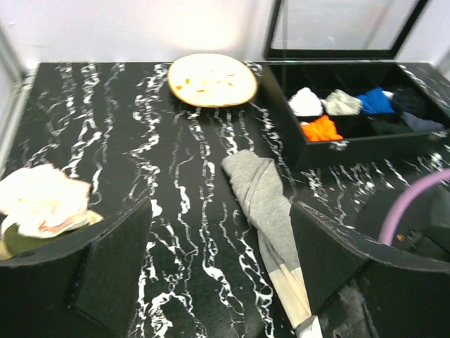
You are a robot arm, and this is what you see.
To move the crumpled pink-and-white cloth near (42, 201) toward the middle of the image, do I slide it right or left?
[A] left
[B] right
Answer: [B]
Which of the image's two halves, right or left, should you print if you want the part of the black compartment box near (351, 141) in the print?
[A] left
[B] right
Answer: [B]
